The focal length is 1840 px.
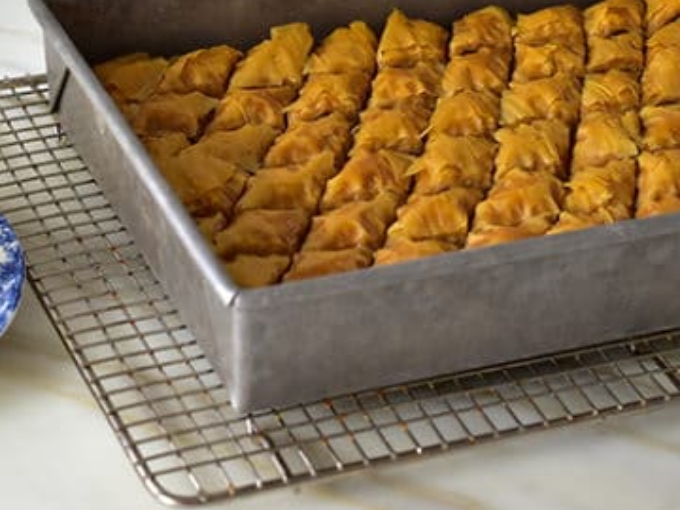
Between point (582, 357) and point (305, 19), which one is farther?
point (305, 19)

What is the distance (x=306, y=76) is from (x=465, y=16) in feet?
0.44

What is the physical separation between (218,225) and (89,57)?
0.18 metres

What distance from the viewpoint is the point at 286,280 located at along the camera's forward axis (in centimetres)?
90

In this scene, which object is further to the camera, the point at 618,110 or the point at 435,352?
the point at 618,110

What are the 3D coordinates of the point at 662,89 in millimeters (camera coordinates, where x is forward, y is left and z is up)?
(1080, -188, 96)

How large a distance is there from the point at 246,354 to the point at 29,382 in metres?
0.15

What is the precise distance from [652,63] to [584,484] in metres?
0.33

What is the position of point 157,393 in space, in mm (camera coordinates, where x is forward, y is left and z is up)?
(887, 88, -67)

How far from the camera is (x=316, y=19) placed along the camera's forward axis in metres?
1.12

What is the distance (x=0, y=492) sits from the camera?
836mm

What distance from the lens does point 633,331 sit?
89 cm

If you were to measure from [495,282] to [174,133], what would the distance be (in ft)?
0.81

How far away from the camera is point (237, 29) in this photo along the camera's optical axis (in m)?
1.09

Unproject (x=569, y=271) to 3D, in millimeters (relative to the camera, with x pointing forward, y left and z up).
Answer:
(851, -105, -7)

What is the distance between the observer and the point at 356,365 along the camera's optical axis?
2.74 ft

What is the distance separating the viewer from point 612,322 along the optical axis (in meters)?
0.88

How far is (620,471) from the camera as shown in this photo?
88cm

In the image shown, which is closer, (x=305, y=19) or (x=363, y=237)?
(x=363, y=237)

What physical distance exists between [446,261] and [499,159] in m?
0.19

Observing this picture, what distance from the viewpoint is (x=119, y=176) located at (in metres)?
0.93
